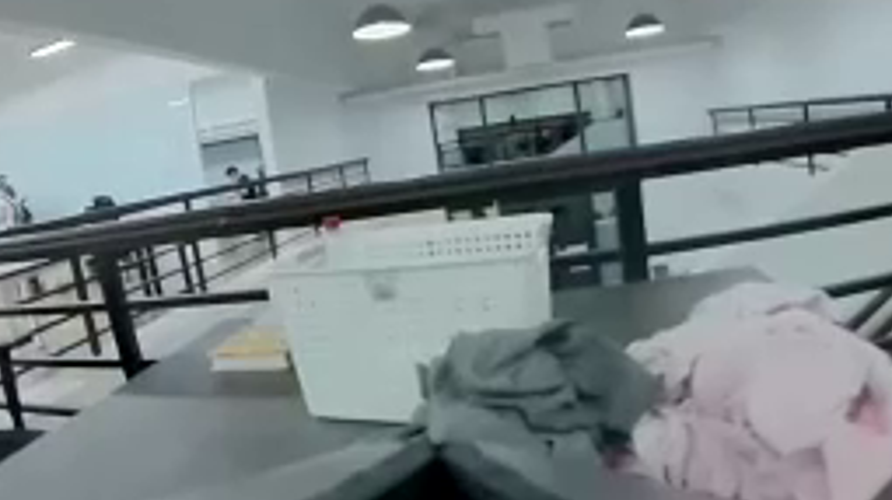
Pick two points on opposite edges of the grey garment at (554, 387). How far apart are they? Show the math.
True size ≈ 21.0 cm
Edges: (423, 379), (657, 394)
Size in pixels = sqrt((657 - 423)^2 + (394 - 379)^2) = 234 px
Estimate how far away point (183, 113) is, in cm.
567.0
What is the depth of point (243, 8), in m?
4.436
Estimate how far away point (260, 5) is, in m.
4.670
